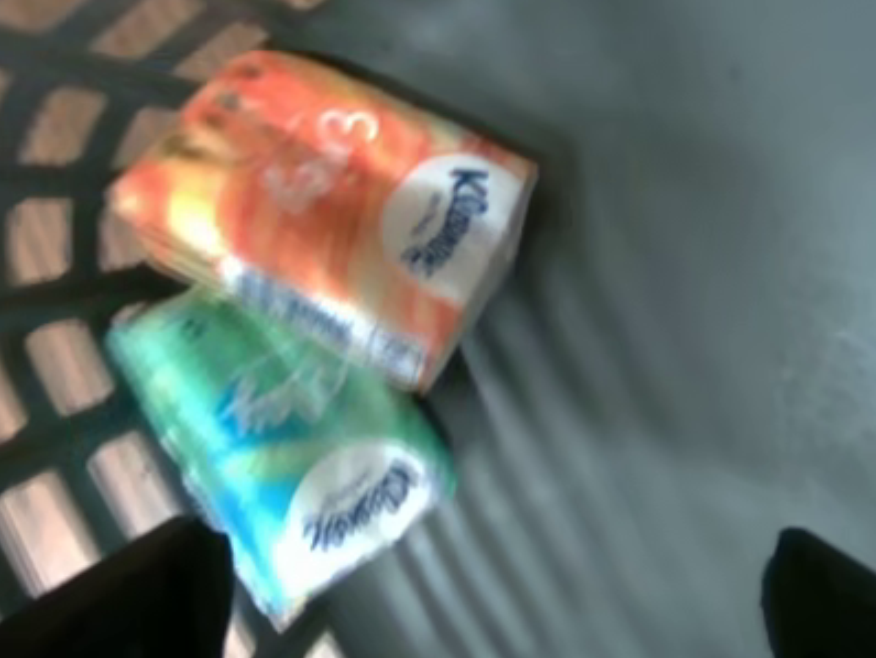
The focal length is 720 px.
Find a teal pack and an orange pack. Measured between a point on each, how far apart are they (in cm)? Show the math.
Teal pack: pixel (304, 447), depth: about 16.3 cm
Orange pack: pixel (320, 199), depth: about 14.8 cm
Offset in the image plane: about 5.5 cm
Depth offset = 16.3 - 14.8 = 1.5 cm
Total distance = sqrt(offset in the image plane^2 + depth offset^2) = sqrt(5.5^2 + 1.5^2) = 5.7 cm
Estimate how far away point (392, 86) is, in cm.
17.9
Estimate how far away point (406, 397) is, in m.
0.176
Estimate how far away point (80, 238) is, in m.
0.165
